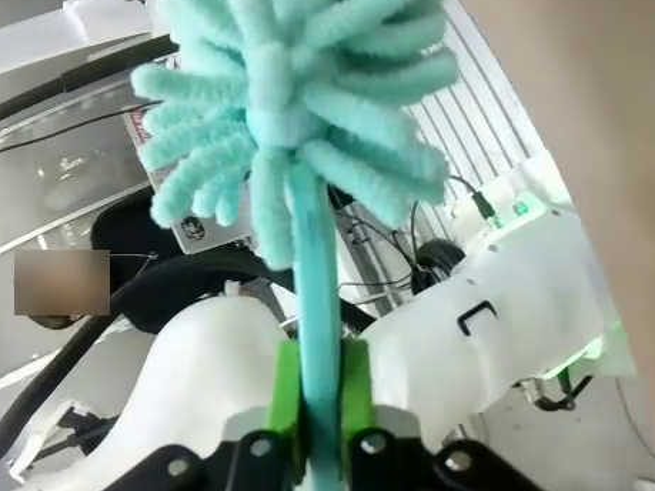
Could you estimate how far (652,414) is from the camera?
27.4 cm

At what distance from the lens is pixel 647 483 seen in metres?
1.407

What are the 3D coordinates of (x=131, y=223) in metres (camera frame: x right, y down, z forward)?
(-0.658, -0.076, 1.653)

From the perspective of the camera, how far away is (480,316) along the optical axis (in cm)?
39.3

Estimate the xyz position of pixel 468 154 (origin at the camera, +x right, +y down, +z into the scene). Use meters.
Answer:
(0.163, -0.104, 0.574)

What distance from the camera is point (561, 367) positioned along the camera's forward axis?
17.62 inches

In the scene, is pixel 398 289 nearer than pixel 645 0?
No

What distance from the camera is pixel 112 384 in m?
2.362

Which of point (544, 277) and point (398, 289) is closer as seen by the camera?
point (544, 277)

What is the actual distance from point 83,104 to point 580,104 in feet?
10.067

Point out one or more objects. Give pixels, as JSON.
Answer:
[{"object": "duster", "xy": [294, 70]}]

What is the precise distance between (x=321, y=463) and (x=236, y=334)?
24.3 cm

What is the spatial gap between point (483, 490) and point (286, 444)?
0.137 ft

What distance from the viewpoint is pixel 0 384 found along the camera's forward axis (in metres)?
2.389

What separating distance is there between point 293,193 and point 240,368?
0.262 m

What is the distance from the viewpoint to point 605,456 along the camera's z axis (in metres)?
1.576

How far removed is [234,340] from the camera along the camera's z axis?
354 millimetres

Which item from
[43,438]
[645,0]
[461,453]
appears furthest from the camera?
[43,438]
